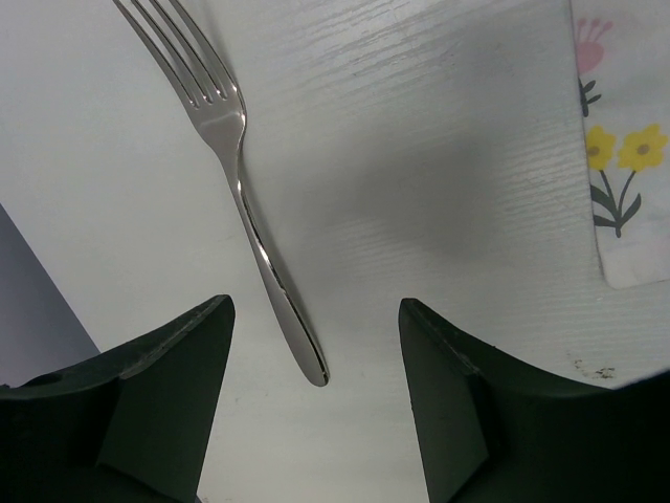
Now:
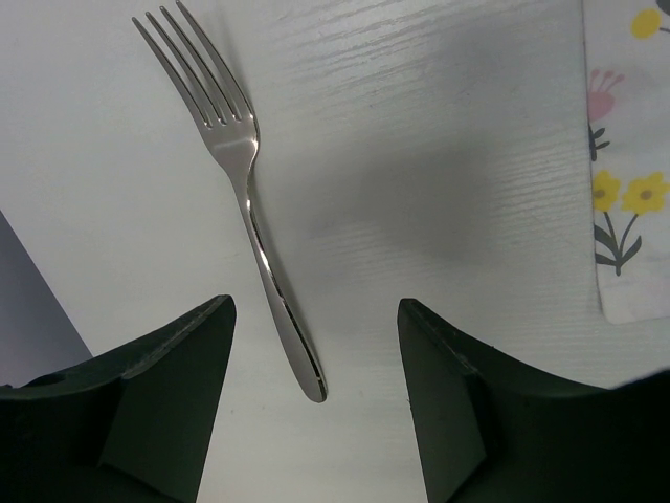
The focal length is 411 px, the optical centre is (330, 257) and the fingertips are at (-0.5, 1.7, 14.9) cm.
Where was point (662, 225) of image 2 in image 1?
[661, 181]
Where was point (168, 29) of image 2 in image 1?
[149, 9]
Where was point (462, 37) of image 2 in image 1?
out of view
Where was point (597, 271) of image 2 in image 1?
[596, 234]
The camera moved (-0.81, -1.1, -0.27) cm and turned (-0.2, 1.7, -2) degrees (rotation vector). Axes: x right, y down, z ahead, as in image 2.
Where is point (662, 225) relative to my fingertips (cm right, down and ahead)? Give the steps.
Match in image 1: (661, 181)
Lens distortion: small
Without the rotation = (661, 181) rotated by (0.2, -1.7, 2) degrees = (644, 192)
Shift in y = 192 − 225 = -33 px
Pixels from centre = 192 − 257 = -65 px
Depth = (focal length × move down − pixels from centre × move ahead) ÷ shift = (411 × (-1.1) − (-65) × (-0.27)) ÷ (-33) = (-452.1 − 17.55) ÷ (-33) = -469.65 ÷ (-33) = 14.2 cm
Right of the camera ≈ 11.7 cm
Down from the camera ≈ -1.1 cm
From the fingertips = (right, down, depth) − fingertips = (11.7, -1.1, 14.2) − (-0.5, 1.7, 14.9) = (12.2, -2.8, -0.7) cm
Between the fingers? no
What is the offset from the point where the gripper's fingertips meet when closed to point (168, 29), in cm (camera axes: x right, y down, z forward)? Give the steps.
Match in image 1: (149, 9)
Lens distortion: small
Without the rotation = (149, 9) rotated by (0.2, -1.7, 2) degrees = (143, -3)
Shift in y = -3 − 29 = -32 px
Pixels from centre = -3 − 257 = -260 px
Depth = (focal length × move down − pixels from centre × move ahead) ÷ shift = (411 × (-1.1) − (-260) × (-0.27)) ÷ (-32) = (-452.1 − 70.2) ÷ (-32) = -522.3 ÷ (-32) = 16.3 cm
Right of the camera ≈ -6.5 cm
Down from the camera ≈ -9.2 cm
From the fingertips = (right, down, depth) − fingertips = (-6.5, -9.2, 16.3) − (-0.5, 1.7, 14.9) = (-6.0, -10.9, 1.4) cm
Between the fingers? no
